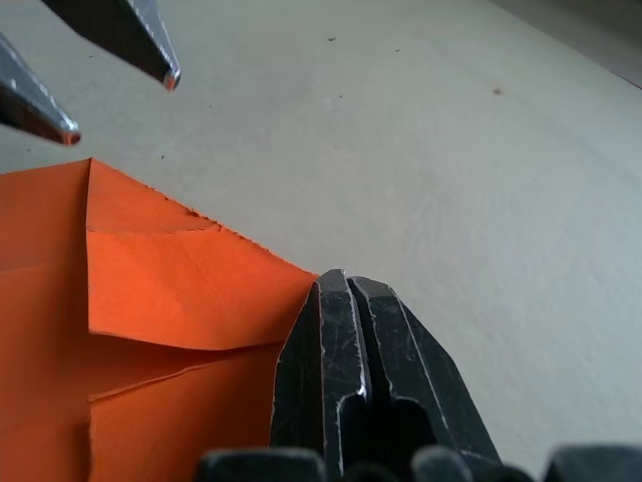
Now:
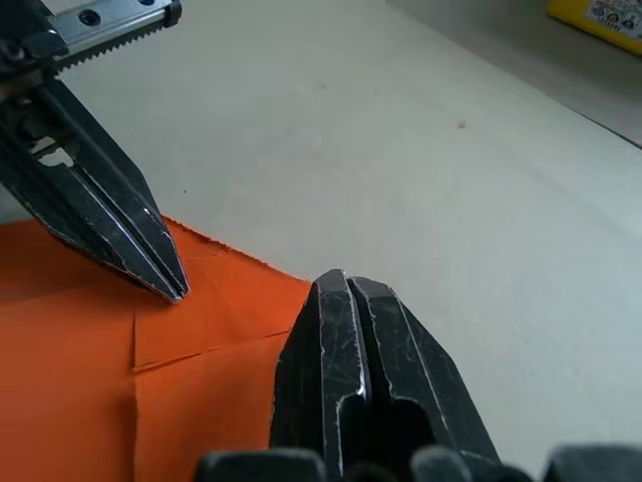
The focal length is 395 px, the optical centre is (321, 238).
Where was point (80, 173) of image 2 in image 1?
moved
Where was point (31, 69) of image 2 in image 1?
moved
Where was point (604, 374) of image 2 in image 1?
out of view
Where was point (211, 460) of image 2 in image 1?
on the gripper
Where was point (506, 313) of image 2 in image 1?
[559, 325]
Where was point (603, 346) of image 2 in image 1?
out of view
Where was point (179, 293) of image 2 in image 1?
moved
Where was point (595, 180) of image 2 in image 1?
out of view
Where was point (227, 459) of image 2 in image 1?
on the gripper
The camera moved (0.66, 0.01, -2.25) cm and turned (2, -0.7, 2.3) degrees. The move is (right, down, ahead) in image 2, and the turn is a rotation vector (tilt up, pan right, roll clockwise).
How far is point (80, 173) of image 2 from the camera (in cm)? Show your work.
Match in image 1: it moved, so can't triangulate
Depth by eye ≈ 11.9 cm
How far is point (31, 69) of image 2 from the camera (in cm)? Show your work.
Match in image 1: it moved, so can't triangulate
Depth by eye ≈ 10.3 cm
